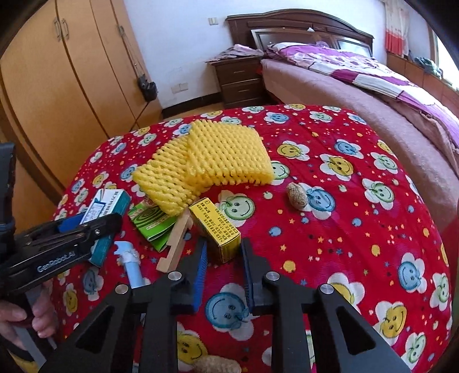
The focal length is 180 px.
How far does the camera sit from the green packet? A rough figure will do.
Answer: 0.15 metres
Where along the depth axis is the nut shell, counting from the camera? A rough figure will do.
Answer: 0.14 metres
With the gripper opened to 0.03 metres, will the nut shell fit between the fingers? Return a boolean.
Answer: true
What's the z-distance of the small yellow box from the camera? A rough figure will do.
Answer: 0.11 metres
